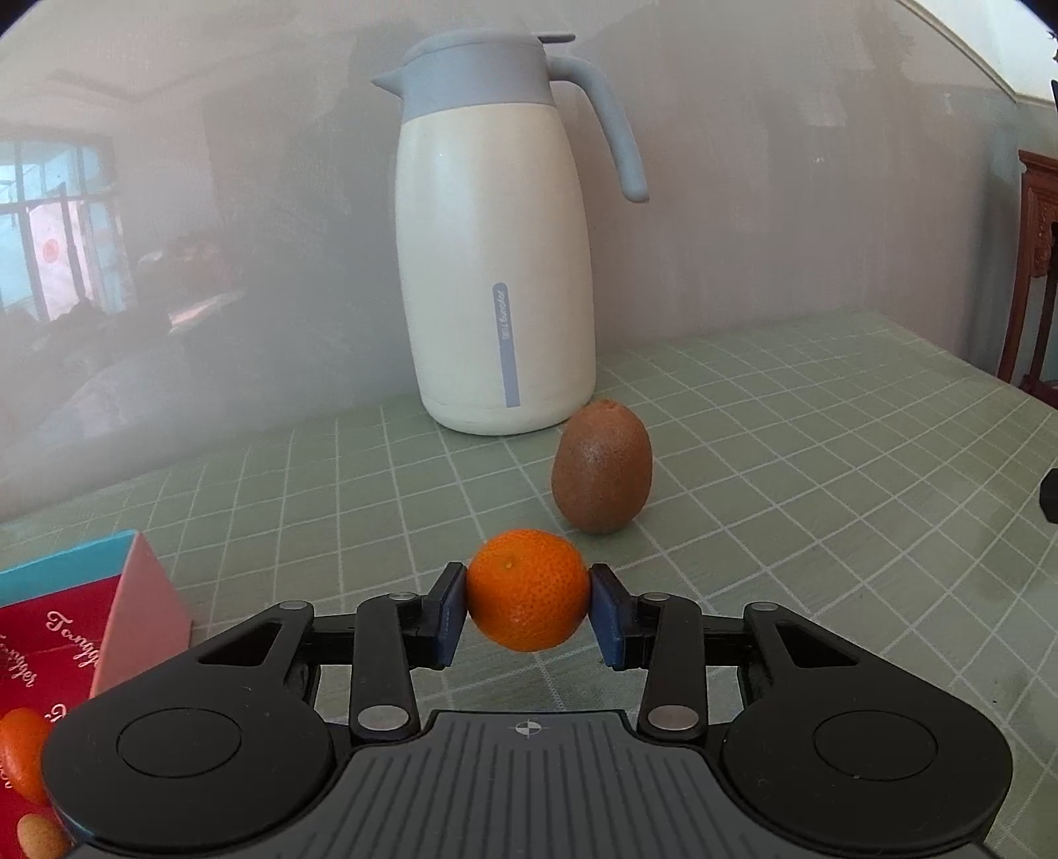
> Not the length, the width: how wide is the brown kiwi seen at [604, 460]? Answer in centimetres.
In reality, the brown kiwi seen at [604, 460] is 4.5 cm wide.
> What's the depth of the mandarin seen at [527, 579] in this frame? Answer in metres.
From the lens, the mandarin seen at [527, 579] is about 0.128 m away.
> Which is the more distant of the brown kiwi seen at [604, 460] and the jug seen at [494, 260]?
Ranking the brown kiwi seen at [604, 460] and the jug seen at [494, 260] by depth, the farther comes out as the jug.
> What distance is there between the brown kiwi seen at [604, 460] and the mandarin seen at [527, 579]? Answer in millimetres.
distance from the brown kiwi seen at [604, 460] to the mandarin seen at [527, 579] is roughly 92 mm
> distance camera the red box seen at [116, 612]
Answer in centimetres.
The estimated depth of the red box seen at [116, 612] from the camera is 12.6 cm.
